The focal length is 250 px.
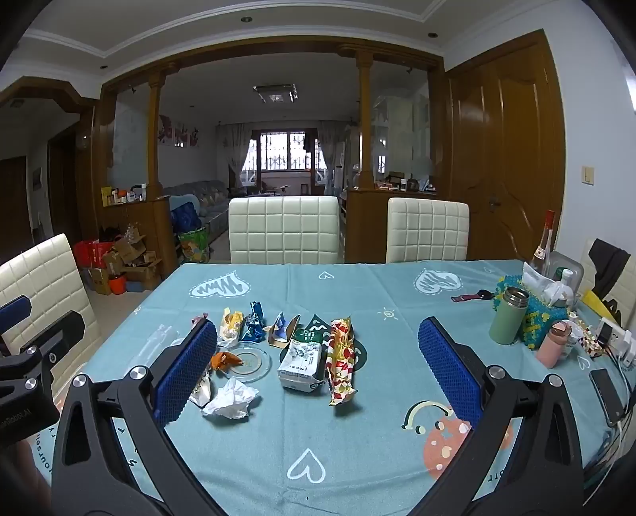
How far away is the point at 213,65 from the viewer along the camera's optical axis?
7.133ft

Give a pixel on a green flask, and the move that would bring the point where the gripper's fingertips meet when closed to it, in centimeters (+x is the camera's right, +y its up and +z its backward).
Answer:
[508, 315], offset (36.6, -8.0, -22.6)

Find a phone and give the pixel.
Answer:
[607,393]

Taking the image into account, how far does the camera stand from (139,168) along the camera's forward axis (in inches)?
83.26

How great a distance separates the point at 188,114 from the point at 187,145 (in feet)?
2.038

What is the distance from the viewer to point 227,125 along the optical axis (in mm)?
4830

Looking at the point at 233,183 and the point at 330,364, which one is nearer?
the point at 330,364

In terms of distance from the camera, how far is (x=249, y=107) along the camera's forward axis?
13.923 feet

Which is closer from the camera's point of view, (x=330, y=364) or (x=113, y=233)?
(x=330, y=364)

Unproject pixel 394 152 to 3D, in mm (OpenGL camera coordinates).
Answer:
(843, 1128, -2444)

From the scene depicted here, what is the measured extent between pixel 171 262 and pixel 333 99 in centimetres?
392.2

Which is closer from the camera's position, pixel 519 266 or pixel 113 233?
pixel 519 266

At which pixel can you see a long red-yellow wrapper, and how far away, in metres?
(340, 357), 0.372 metres

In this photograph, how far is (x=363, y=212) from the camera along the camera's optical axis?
6.763 ft

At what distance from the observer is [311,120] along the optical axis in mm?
4952

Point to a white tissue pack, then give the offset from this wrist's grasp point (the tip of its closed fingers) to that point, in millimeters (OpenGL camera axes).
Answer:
(300, 365), offset (-25, -119, -191)

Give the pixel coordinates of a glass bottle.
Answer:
(544, 241)

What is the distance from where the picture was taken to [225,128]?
190.95 inches

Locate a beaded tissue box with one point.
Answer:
(536, 318)

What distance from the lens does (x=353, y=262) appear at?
2207mm

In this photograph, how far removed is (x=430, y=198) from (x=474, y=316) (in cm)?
183.2

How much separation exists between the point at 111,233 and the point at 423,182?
3.185 meters

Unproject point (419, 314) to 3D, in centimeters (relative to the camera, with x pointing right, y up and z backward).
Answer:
(22.5, -13.2, -49.8)
